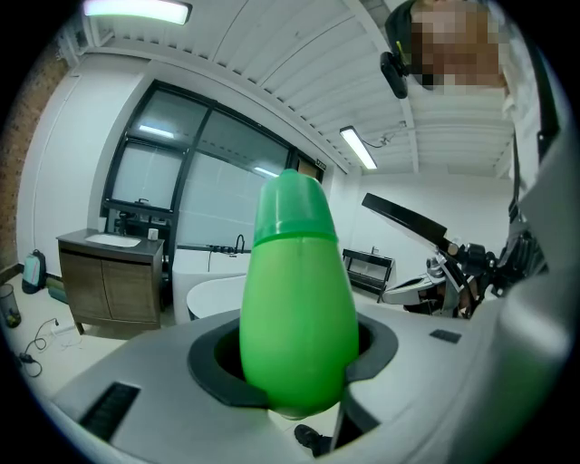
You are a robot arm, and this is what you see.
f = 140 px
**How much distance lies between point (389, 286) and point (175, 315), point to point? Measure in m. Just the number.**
3.36

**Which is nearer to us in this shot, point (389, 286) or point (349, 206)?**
point (389, 286)

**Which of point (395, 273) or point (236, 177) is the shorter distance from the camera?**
point (236, 177)

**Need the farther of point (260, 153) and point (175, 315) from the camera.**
point (260, 153)

